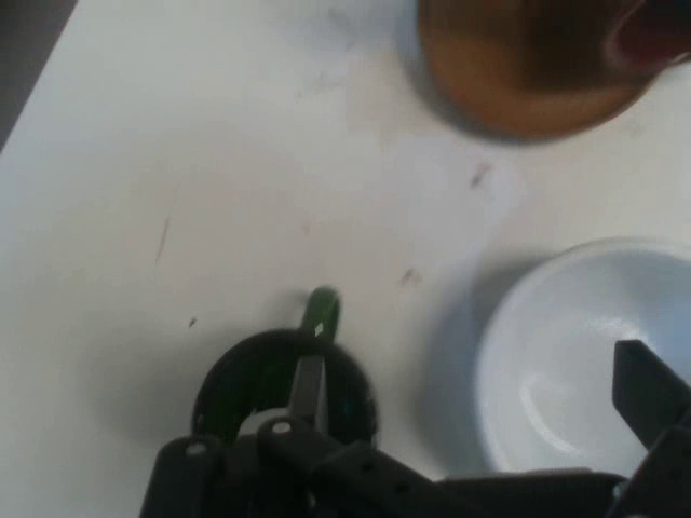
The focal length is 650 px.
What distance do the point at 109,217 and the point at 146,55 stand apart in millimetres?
107

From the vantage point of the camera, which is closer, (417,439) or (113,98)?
(417,439)

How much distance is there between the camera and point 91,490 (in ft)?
1.303

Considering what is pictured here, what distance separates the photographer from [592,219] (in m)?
0.387

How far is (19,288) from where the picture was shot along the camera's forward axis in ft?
1.358

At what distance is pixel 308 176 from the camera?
40.5 centimetres

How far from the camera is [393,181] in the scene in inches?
15.73

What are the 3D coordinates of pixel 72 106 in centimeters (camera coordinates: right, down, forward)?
(-17.6, -9.8, 42.3)

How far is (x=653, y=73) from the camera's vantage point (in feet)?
1.218

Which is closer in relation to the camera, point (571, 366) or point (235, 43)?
point (571, 366)

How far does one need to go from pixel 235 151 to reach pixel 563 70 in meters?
0.202

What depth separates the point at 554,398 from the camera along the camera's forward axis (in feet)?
1.232

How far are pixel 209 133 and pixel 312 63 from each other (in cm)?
7.8

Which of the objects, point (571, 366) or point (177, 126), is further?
point (177, 126)

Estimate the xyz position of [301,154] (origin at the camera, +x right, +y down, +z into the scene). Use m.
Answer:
(-0.028, -0.065, 0.407)

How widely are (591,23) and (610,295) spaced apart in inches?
5.70

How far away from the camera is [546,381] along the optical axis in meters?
0.376

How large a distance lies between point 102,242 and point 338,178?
6.06 inches

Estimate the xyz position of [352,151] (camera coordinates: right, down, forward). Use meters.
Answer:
(0.004, -0.066, 0.404)

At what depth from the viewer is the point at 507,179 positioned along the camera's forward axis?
0.393 metres

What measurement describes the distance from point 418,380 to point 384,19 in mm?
223
